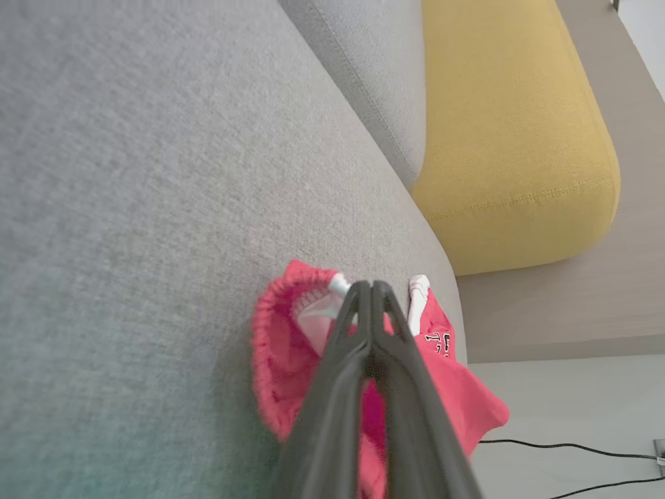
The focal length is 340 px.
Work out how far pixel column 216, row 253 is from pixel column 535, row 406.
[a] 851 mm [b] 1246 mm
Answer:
a
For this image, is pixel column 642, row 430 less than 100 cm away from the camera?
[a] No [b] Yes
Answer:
b
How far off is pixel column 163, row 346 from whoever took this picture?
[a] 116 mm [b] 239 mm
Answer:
a
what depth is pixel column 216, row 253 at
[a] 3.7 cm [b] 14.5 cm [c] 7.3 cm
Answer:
b
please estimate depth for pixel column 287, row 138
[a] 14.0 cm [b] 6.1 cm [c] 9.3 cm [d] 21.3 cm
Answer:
d
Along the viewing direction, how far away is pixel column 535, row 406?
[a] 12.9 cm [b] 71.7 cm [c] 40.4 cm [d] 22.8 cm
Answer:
b
